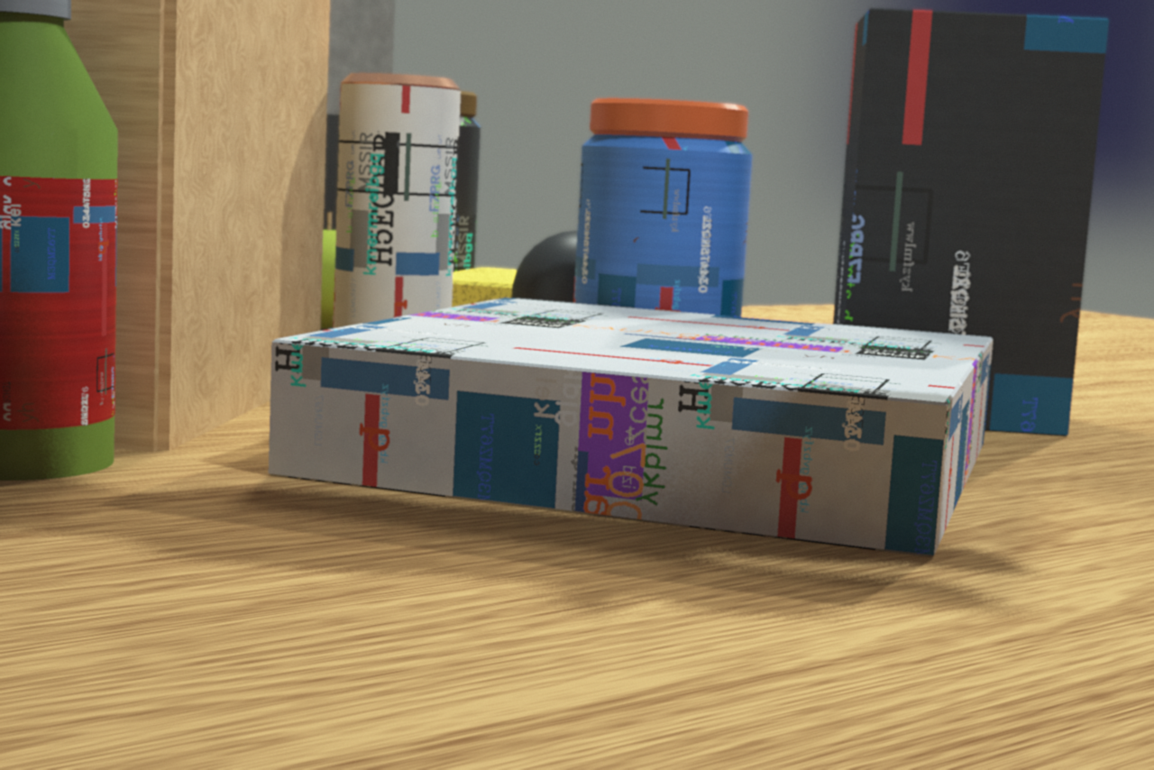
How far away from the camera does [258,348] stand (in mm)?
604

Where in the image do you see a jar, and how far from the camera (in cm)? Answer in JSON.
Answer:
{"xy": [664, 206], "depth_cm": 64.0}

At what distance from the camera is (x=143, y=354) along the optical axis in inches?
19.89

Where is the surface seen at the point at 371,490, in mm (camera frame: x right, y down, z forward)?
(-61, 31, 469)

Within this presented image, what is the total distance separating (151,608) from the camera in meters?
0.34

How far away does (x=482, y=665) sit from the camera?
0.31 metres

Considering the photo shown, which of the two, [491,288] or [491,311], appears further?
[491,288]

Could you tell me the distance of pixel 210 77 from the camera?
529mm

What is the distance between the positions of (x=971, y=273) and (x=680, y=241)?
11.8 cm

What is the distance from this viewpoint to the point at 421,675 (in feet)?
1.00

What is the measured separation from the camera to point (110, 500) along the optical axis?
437 millimetres

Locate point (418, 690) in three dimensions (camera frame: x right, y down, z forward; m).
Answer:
(-0.030, 0.058, 0.295)

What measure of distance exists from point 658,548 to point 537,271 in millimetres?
366

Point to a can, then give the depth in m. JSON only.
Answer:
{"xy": [395, 197], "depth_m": 0.679}

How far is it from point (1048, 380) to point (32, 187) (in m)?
0.40

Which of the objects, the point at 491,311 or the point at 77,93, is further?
the point at 491,311

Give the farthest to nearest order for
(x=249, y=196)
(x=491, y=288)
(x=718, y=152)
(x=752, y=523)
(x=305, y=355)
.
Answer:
(x=491, y=288) → (x=718, y=152) → (x=249, y=196) → (x=305, y=355) → (x=752, y=523)

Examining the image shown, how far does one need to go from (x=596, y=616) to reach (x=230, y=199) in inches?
10.68

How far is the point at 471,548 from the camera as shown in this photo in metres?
0.41
